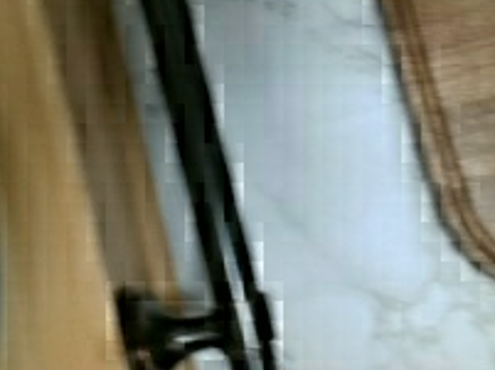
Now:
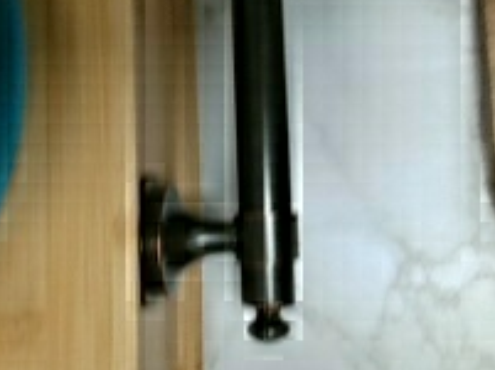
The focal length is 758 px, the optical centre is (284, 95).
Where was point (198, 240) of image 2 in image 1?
[177, 340]
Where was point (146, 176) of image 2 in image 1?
[123, 292]
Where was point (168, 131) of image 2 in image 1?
[132, 239]
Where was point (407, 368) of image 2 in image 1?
out of view
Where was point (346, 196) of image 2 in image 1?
[311, 260]
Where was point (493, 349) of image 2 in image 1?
out of view
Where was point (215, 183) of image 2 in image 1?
[186, 275]
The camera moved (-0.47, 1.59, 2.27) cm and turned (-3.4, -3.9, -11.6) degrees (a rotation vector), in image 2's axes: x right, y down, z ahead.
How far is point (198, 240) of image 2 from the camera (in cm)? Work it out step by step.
Match in image 1: (177, 340)
Lens distortion: small
Corrected for the turn = (177, 340) rotated by (3.4, 3.9, 11.6) degrees = (189, 269)
Shift in y = 269 - 240 = 29 px
Pixels from centre = 269 - 95 = 174 px
Depth = (focal length × move down - pixels from centre × move ahead) / shift = (758 × 1.59 - 174 × 2.27) / 29 = (1205.22 - 394.98) / 29 = 810.24 / 29 = 27.9 cm
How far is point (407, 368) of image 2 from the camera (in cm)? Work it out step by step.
Match in image 1: out of view, so can't triangulate
Depth by eye ≈ 36.7 cm
